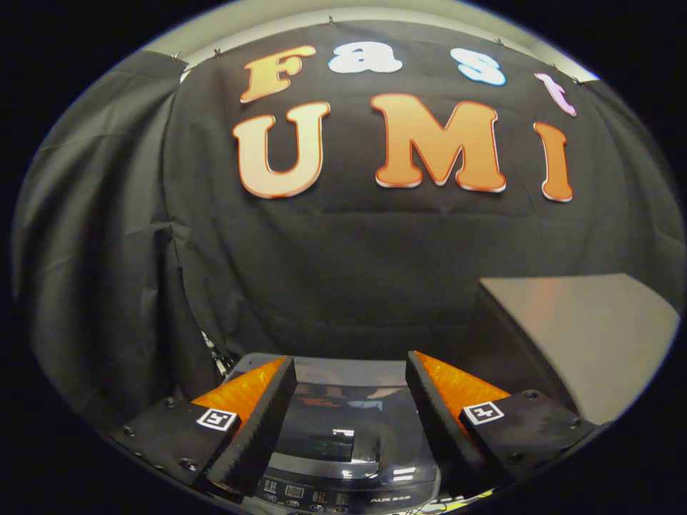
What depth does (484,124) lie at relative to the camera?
17.24 inches

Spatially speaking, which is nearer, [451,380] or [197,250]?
[451,380]

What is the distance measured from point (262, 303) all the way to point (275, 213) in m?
0.342

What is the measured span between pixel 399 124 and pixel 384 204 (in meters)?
0.253

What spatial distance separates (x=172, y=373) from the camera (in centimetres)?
62.0

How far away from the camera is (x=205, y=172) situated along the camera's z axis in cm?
63.8

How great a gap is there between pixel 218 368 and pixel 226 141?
1010mm

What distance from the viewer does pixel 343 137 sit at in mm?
533

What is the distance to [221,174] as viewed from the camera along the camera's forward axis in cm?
63.7

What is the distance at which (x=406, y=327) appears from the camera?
654 mm

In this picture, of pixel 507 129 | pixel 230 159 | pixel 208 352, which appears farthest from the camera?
pixel 208 352

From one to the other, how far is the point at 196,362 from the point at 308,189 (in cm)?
84.9

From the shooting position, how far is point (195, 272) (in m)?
0.678

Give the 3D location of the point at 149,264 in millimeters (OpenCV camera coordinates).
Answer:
(-604, 15, 547)

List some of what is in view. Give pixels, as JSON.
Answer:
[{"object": "small dark top-loading washing machine", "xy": [343, 430]}]

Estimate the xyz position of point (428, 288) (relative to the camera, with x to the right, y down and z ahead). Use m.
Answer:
(0.232, 0.096, 0.607)

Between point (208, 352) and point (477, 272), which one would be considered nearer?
point (477, 272)

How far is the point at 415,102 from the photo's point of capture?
1.515ft
